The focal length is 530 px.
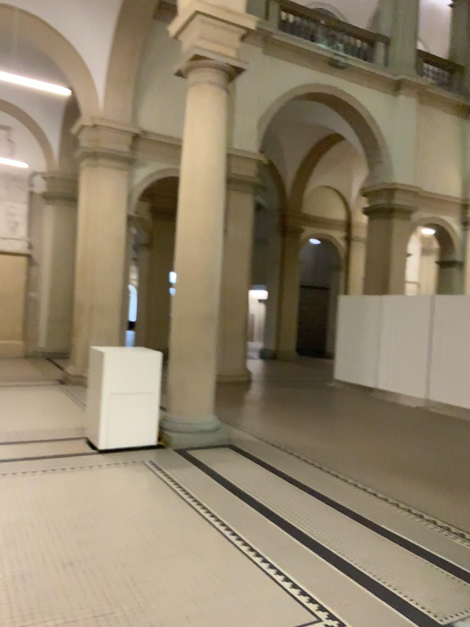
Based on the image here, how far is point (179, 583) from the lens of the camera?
9.26ft

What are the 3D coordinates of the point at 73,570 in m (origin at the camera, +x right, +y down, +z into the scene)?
(-0.89, 1.42, 2.88)

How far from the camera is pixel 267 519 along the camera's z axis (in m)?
3.70

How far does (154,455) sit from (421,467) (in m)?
2.53

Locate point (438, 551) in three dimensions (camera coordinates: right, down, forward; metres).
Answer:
(1.29, 1.53, 3.36)

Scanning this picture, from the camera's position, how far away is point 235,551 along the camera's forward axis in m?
3.21

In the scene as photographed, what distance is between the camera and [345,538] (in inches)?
136

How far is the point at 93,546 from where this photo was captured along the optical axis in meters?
3.17

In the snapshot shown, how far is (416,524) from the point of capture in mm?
3762

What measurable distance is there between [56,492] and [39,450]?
0.94 meters

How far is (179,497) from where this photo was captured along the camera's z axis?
13.2 ft

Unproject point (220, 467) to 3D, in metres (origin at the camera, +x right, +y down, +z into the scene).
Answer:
(-0.14, 1.41, 4.75)

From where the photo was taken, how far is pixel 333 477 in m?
4.66

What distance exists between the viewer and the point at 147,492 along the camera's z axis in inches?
161
